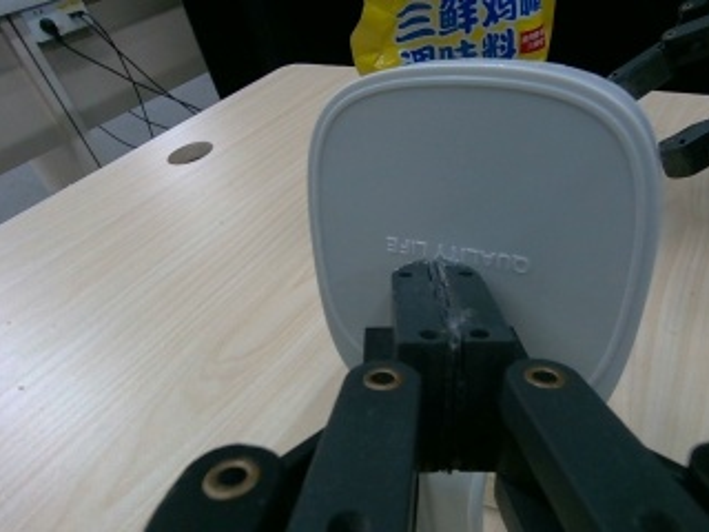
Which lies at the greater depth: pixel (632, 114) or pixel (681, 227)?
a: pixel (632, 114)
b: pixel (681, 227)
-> b: pixel (681, 227)
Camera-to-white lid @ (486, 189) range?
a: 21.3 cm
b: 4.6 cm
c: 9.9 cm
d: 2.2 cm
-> c: 9.9 cm
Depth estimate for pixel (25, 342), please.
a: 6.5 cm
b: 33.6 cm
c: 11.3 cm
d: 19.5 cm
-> b: 33.6 cm
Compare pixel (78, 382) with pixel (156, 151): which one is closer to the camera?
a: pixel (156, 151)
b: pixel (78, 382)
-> b: pixel (78, 382)
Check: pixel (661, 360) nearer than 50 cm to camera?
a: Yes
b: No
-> a: Yes
